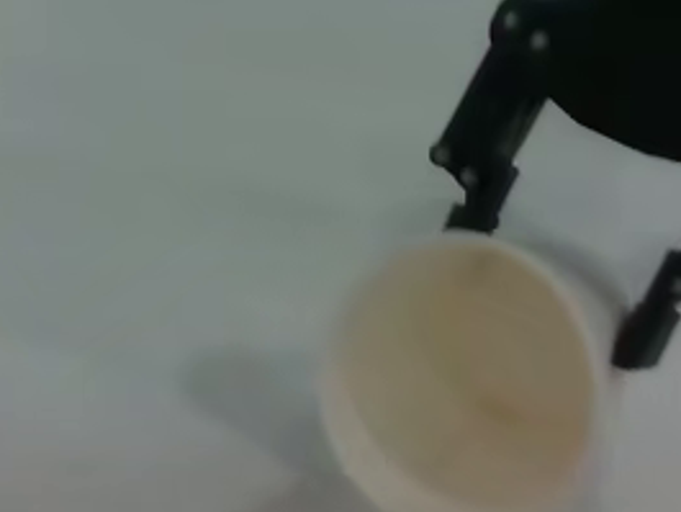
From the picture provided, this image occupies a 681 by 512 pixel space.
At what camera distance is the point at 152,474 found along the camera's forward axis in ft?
1.46

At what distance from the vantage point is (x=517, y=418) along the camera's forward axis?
417mm

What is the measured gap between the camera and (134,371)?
490 millimetres

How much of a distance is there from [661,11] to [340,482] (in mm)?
160

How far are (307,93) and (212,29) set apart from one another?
0.08 m

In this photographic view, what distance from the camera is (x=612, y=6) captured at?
404 millimetres

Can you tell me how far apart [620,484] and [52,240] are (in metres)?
0.21

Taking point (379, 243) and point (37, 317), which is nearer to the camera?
point (37, 317)

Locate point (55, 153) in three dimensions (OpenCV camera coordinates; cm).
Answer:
(-11.5, -4.2, 62.7)

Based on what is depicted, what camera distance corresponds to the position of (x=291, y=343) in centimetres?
52.1

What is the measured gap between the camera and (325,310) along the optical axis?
545 mm

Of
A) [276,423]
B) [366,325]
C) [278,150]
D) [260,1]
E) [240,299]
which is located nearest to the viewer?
[366,325]

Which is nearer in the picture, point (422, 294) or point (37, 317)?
point (422, 294)

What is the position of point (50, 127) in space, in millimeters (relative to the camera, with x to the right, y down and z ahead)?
(-121, -54, 647)

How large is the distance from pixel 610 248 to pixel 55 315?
230mm

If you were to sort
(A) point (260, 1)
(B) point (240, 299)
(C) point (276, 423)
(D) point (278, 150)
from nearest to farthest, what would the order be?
(C) point (276, 423) → (B) point (240, 299) → (D) point (278, 150) → (A) point (260, 1)

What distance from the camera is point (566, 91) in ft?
1.36

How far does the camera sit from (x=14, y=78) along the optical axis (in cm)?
69.0

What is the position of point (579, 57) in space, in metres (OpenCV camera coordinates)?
(0.061, -0.051, 0.411)

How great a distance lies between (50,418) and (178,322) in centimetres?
7.4

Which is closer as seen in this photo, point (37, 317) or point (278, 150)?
point (37, 317)

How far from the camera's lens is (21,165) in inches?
24.01

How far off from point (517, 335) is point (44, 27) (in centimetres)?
41.2
